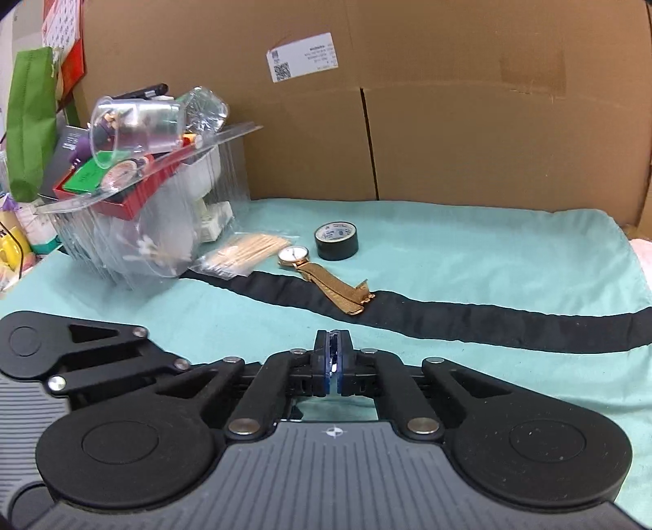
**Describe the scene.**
A black and grey gripper faces a light teal cloth with a dark stripe across it. A watch, a roll of tape and a bag of thin wooden sticks lie on the cloth, next to a clear plastic bin full of assorted items. A large sheet of cardboard stands behind them.

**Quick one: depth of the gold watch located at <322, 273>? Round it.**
The gold watch located at <322, 273> sits about 10 inches away.

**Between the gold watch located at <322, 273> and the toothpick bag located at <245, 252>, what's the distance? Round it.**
It comes to 3 inches.

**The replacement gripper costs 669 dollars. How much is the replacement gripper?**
The replacement gripper costs 669 dollars.

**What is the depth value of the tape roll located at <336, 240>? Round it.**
Around 10 inches.

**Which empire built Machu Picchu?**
The Inca Empire

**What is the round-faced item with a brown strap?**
A wristwatch

